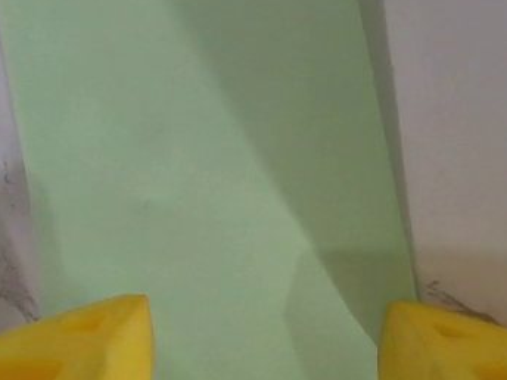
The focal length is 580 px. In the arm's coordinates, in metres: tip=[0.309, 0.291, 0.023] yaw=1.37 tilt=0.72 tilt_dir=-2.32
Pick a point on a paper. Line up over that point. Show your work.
Paper: at (180, 41)
Spot straight below the gripper: (309, 305)
Offset right in the picture ~ -0.029 m
Offset up in the picture ~ 0.046 m
Picture right, in the arm's axes = (cos(yaw), sin(yaw)) = (cos(1.37), sin(1.37)) = (0.199, 0.980)
Picture up, in the arm's axes = (-sin(yaw), cos(yaw)) = (-0.980, 0.199)
Move = offset right * picture right + offset up * picture up = -0.029 * (0.199, 0.980) + 0.046 * (-0.980, 0.199) = (-0.051, -0.019) m
Target = tip + move = (0.309, 0.291) + (-0.051, -0.019) = (0.258, 0.272) m
Distance to move = sqrt((-0.051)**2 + (-0.019)**2) = 0.054 m
Lined up before the move (within 0.02 m)? 0.054 >= 0.02, so no
